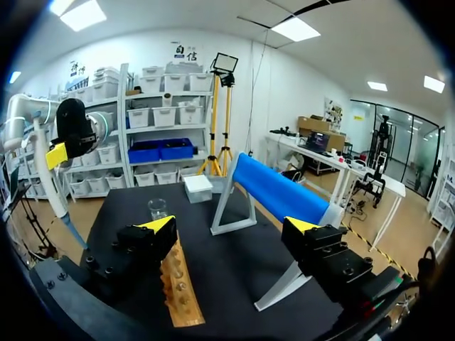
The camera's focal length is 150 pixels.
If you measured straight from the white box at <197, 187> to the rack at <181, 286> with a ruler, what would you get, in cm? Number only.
43.1
